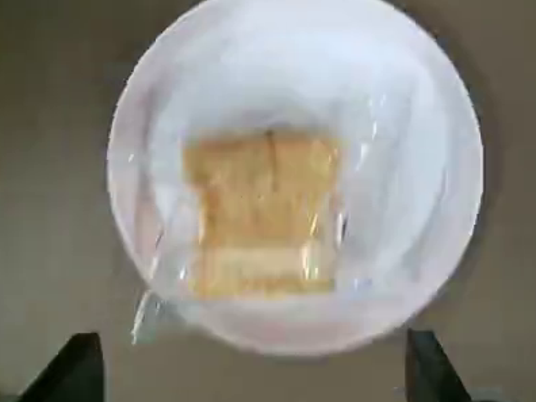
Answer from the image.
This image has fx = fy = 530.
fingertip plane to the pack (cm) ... 12.0
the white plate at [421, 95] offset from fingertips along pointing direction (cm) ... 11.7
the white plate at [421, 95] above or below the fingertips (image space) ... above
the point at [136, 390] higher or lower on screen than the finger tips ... lower
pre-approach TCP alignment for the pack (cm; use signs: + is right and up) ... -0.7, 1.1
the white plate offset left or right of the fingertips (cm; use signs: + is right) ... 7.6
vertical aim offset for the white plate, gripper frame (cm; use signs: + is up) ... 7.0
